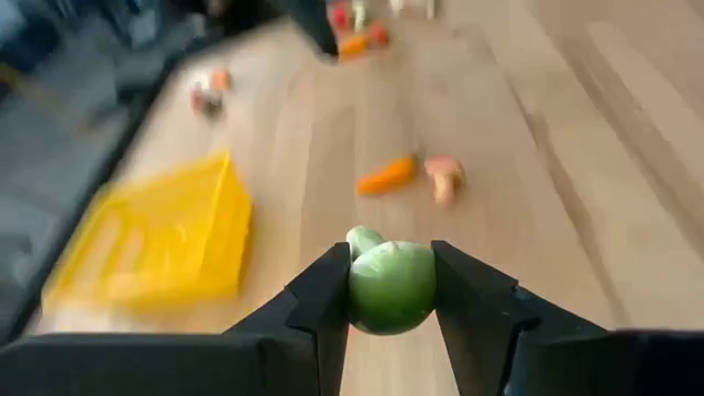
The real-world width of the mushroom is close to 23 mm.
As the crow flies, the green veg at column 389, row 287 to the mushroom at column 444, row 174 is 175 mm.
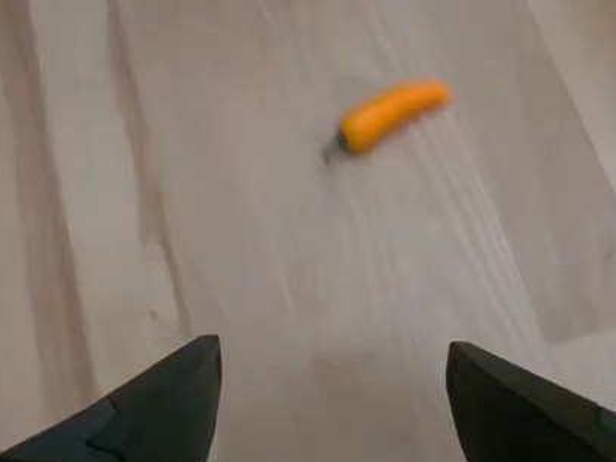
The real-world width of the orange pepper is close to 17 mm.
